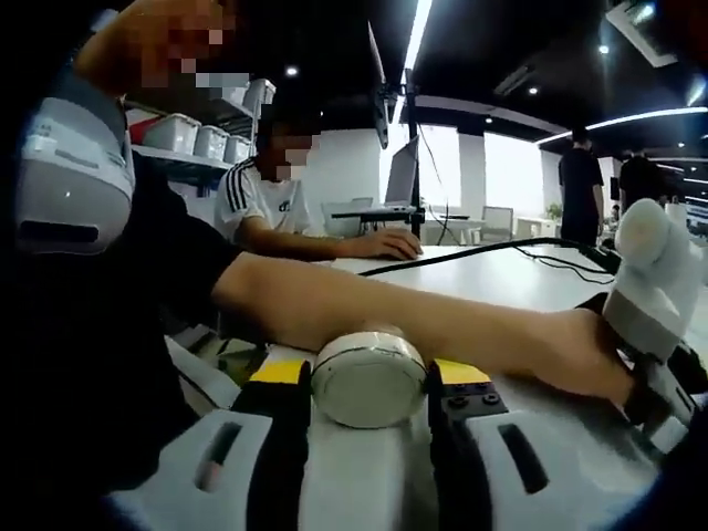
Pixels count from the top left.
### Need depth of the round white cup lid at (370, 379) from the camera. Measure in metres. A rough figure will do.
0.1 m

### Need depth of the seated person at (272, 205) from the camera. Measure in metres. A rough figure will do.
0.8 m

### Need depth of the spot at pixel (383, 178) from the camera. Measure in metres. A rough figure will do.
4.0 m

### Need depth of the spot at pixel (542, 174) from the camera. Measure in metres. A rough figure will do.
3.7 m

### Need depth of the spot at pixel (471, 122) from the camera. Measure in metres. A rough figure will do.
3.8 m

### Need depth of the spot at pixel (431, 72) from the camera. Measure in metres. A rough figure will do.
2.4 m

